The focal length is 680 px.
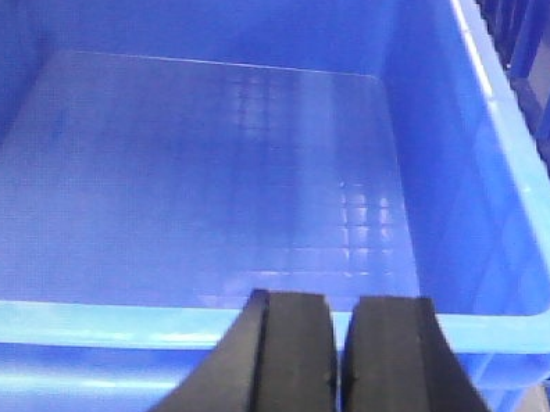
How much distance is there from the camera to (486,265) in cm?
31.0

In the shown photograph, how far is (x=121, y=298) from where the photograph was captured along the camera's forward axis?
16.41 inches

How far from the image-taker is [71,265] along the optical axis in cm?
43.3

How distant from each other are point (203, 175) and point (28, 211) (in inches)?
4.68

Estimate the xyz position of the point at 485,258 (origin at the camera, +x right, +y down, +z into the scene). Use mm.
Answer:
(97, 25, 313)

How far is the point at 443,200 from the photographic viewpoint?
1.276 feet

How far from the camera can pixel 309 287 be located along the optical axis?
17.06 inches

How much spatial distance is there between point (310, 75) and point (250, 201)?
0.17m

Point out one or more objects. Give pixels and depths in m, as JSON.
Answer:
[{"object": "open crate", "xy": [213, 165], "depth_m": 0.513}]

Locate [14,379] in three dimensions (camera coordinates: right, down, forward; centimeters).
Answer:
(-8.0, 5.3, 22.0)

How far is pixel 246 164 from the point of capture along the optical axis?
1.696 feet

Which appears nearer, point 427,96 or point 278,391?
point 278,391

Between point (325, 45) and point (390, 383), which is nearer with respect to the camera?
point (390, 383)

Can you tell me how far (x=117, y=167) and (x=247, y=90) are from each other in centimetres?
14.0

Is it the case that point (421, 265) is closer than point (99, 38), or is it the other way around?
point (421, 265)

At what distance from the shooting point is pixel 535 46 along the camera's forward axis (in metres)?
0.58

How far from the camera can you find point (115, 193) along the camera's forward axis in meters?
0.48

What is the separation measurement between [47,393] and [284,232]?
0.852 feet
